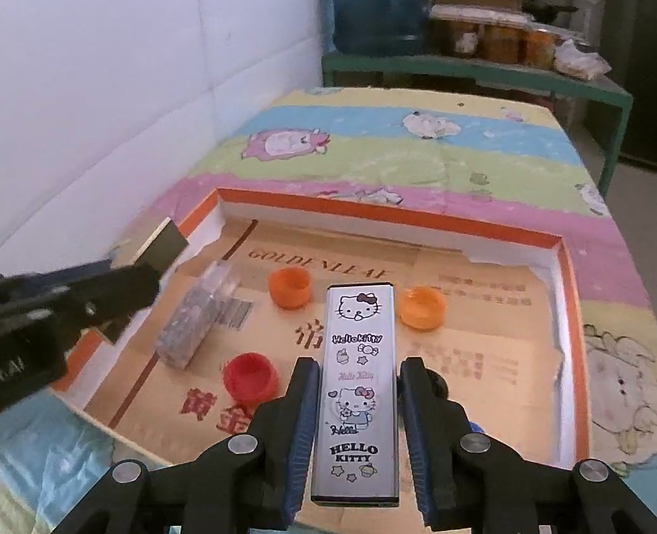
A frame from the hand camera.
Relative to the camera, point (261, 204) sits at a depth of 0.338 m.
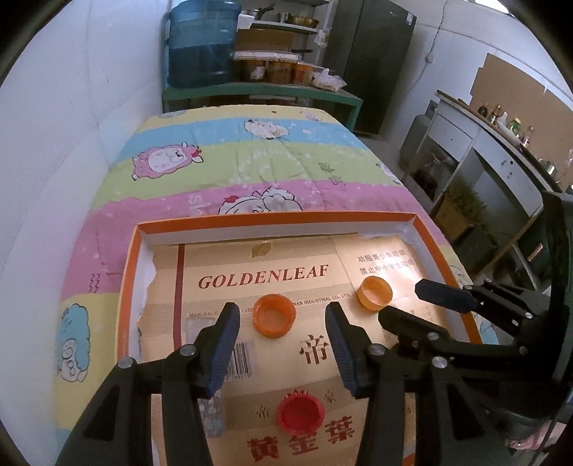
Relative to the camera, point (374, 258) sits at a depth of 0.214 m.
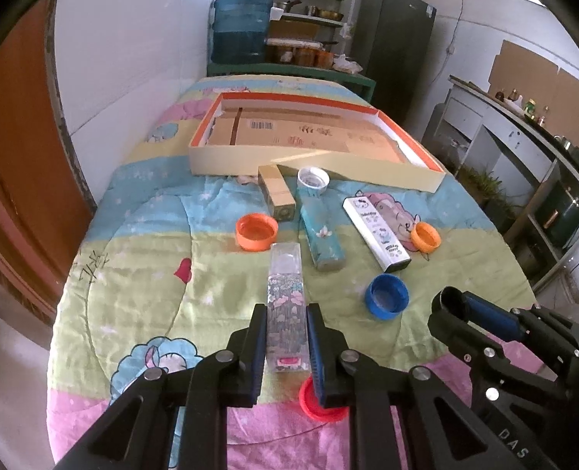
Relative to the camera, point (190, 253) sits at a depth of 0.159 m.
